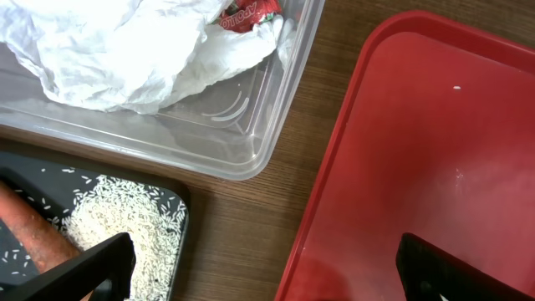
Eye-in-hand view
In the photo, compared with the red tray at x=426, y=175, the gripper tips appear lower.
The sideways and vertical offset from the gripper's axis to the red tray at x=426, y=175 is 16.0 cm to the right and 6.9 cm down.
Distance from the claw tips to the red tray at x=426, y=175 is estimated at 23.9 cm.
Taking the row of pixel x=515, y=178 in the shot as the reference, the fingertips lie below it.
